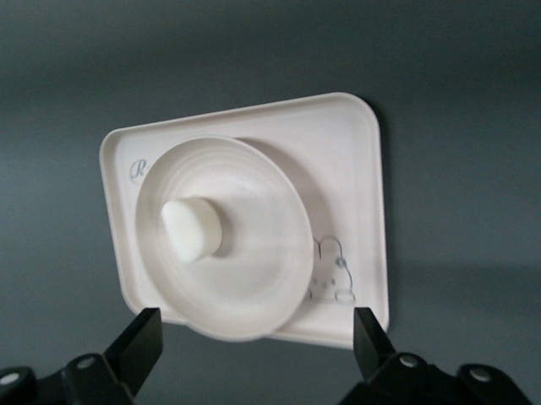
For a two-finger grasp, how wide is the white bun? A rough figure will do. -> 5 centimetres.
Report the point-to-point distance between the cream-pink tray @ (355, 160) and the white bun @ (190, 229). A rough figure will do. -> 16 centimetres.
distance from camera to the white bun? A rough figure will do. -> 30 centimetres.
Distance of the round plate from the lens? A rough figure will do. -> 33 centimetres.
